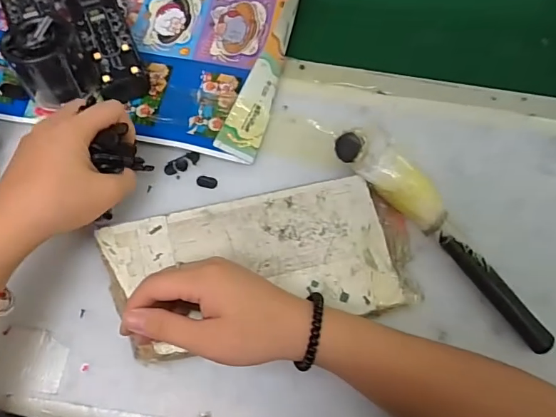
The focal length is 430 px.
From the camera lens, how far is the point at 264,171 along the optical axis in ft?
1.227

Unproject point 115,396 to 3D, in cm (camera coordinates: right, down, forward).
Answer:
(-12.3, 14.3, 30.8)

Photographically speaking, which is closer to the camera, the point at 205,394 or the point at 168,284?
the point at 168,284

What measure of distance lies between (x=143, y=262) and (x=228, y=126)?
14.0 centimetres

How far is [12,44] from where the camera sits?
340 mm

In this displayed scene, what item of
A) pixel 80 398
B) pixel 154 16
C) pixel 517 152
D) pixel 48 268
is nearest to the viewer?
pixel 80 398

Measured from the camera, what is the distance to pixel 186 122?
1.252 feet

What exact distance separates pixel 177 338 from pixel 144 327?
2.3 cm

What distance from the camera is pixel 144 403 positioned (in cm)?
30.8

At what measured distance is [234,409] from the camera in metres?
0.307

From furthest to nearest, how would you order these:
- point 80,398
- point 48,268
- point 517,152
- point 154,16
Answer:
point 154,16
point 517,152
point 48,268
point 80,398

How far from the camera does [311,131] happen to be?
1.278 feet

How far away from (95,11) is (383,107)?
0.270 metres

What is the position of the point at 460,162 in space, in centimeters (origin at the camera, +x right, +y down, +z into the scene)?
(16.4, -3.9, 40.3)

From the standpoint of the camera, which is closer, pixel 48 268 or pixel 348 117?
pixel 48 268

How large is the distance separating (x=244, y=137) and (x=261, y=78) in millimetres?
55

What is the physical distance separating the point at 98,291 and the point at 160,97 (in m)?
0.180

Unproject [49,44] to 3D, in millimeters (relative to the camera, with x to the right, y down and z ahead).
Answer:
(-179, -126, 340)

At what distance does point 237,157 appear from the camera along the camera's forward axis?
376 millimetres

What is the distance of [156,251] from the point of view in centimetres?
32.6

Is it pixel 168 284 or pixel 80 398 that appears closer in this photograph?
pixel 168 284

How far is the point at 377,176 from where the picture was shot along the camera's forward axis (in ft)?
1.128

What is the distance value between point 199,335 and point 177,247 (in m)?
0.095
